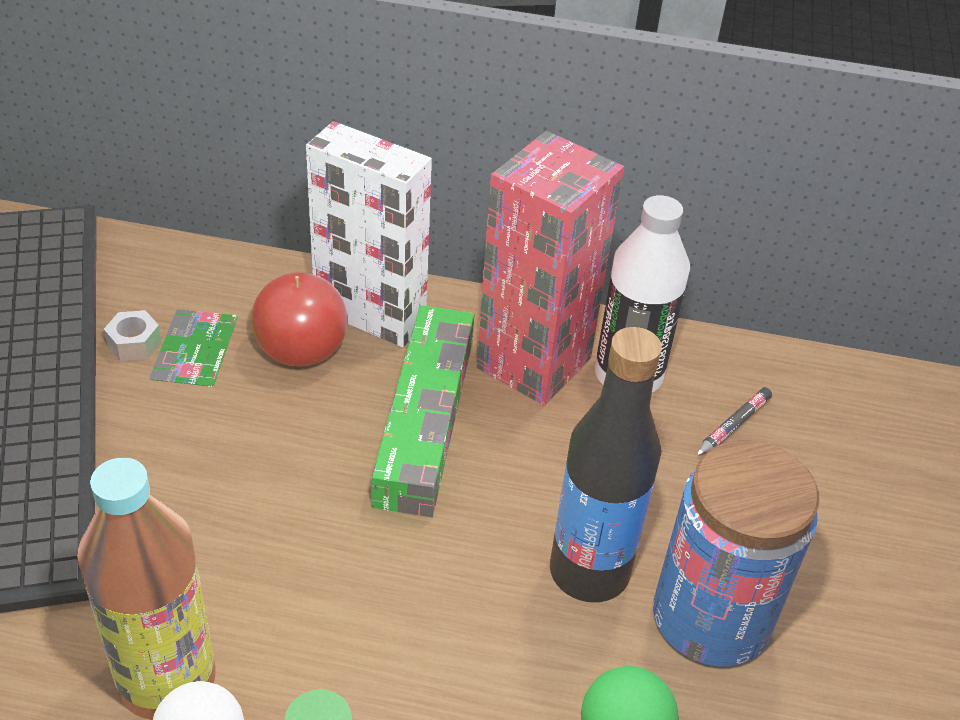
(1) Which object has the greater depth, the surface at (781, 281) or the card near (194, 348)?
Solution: the surface at (781, 281)
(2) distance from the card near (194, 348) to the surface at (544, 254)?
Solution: ~13 inches
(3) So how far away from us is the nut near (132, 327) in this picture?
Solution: ~41 inches
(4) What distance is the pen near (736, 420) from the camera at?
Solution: ~39 inches
